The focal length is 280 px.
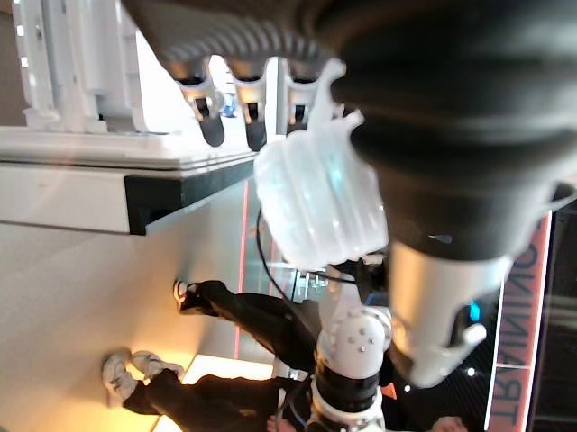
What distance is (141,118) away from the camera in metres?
0.263

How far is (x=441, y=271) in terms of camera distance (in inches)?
3.25

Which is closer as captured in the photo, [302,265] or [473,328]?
[473,328]

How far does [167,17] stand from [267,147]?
0.248 feet

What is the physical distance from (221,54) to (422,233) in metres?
0.074

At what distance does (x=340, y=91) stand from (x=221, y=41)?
1.34 inches

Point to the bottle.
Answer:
(315, 198)

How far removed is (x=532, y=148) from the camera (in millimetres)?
56

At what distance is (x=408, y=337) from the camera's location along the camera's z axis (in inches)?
4.35

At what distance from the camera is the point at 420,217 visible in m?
0.073

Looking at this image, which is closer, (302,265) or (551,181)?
(551,181)

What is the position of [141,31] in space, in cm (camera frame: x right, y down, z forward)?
(-4.1, -5.4, 7.6)

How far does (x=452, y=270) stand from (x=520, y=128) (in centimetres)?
4.1

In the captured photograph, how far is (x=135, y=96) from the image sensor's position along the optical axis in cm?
25.8

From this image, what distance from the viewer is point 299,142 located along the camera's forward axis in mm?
134

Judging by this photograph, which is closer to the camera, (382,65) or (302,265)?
(382,65)

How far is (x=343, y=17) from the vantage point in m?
0.056

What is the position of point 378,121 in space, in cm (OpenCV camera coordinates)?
(1.9, -2.6, 6.5)
